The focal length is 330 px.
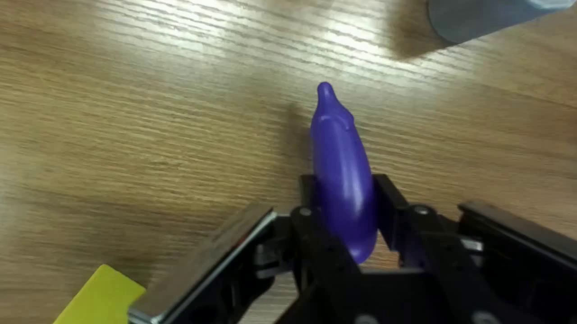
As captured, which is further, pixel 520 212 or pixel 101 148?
pixel 520 212

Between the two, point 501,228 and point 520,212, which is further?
point 520,212

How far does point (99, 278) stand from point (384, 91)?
0.21 metres

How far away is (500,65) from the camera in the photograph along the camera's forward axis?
0.761ft

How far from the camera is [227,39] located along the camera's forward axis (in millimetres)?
195

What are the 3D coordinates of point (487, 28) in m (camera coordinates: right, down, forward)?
(0.112, -0.076, 0.187)

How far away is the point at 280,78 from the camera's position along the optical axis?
204 millimetres

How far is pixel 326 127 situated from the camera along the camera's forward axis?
0.17 meters

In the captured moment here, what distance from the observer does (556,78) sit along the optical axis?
0.793 ft

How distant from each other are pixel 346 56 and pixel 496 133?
0.12m

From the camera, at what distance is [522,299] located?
0.10 meters

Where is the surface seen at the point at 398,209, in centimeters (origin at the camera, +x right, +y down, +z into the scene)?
(4.2, 1.8, 12.9)

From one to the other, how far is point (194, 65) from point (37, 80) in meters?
0.08

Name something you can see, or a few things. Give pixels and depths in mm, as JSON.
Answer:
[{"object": "eggplant", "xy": [342, 167], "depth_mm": 157}]

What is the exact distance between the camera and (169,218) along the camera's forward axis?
202mm

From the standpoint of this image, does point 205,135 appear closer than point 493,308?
No

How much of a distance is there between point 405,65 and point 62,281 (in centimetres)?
25.1

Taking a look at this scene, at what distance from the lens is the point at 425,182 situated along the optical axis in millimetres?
233
